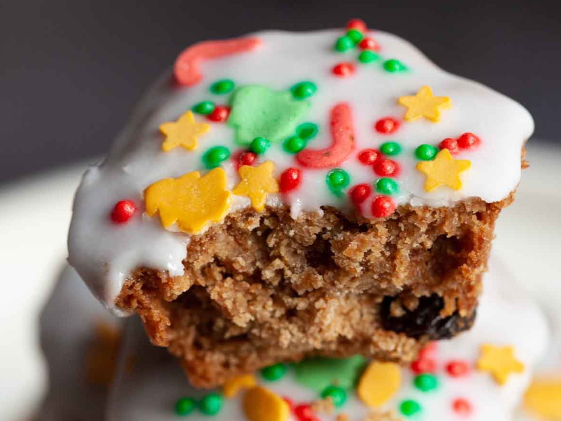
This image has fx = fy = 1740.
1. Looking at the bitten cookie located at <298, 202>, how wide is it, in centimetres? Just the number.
5.0
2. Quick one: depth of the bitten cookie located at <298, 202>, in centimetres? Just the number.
18.4
